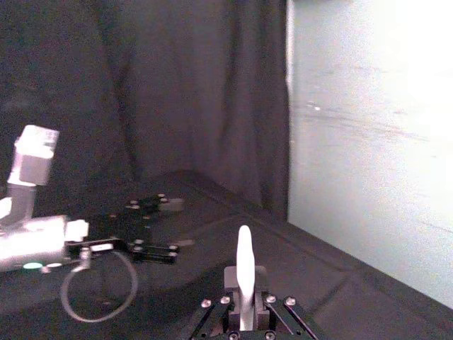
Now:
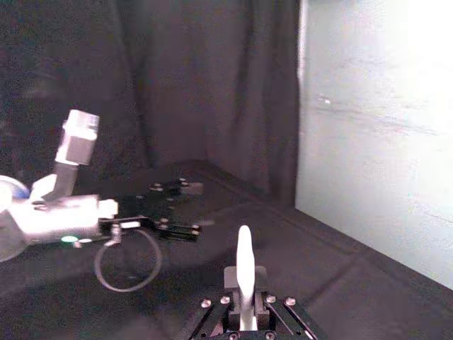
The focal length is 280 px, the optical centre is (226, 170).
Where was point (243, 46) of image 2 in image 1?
[229, 53]
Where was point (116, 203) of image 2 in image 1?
[86, 224]
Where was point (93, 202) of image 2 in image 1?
[59, 224]
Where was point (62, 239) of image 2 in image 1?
[24, 266]
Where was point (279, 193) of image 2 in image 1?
[271, 202]
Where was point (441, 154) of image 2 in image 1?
[435, 161]
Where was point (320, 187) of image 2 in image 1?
[313, 196]
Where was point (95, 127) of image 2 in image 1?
[52, 144]
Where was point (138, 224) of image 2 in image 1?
[110, 246]
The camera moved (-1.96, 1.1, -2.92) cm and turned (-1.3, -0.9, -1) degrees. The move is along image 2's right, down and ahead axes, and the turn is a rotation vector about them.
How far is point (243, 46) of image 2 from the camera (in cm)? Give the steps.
Match in image 1: (229, 53)
Lens distortion: small
Without the rotation = (229, 53) rotated by (1.3, 0.9, 1) degrees = (236, 46)
Disparity in x = 236 - 243 = -7 px, too small to triangulate
Depth: about 75.2 cm
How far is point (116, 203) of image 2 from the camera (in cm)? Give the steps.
Match in image 1: (86, 224)
Lens distortion: small
Without the rotation = (86, 224) rotated by (1.3, 0.9, 1) degrees = (91, 215)
Disparity in x = 91 - 116 = -25 px
Pixels from centre = 91 - 226 = -135 px
Depth = (focal length * move right - pixels from centre * move ahead) / disparity = (280 * (-1.96) - (-135) * (-2.92)) / (-25) = (-548.8 - 394.2) / (-25) = -943 / (-25) = 37.7 cm
